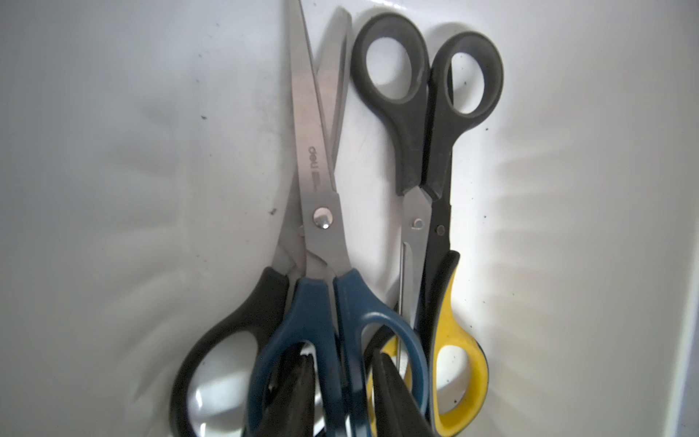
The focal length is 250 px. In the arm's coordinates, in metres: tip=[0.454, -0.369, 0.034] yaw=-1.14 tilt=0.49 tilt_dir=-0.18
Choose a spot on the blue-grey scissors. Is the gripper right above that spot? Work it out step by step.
Blue-grey scissors: at (307, 323)
Spot straight below the gripper: (346, 363)
Offset right in the picture: about -0.017 m
Offset up in the picture: about 0.021 m
Picture right, in the arm's axes = (cos(yaw), sin(yaw)) = (cos(-1.14), sin(-1.14)) = (0.418, -0.909)
Picture up, in the arm's axes = (-sin(yaw), cos(yaw)) = (0.909, 0.418)
Move = offset right * picture right + offset up * picture up = -0.017 * (0.418, -0.909) + 0.021 * (0.909, 0.418) = (0.012, 0.024) m
Goal = tip + move = (0.454, -0.369) + (0.012, 0.024) = (0.466, -0.345) m
Length of the move = sqrt(0.012^2 + 0.024^2) = 0.027 m
Lined up (within 0.02 m)? 0.027 >= 0.02, so no
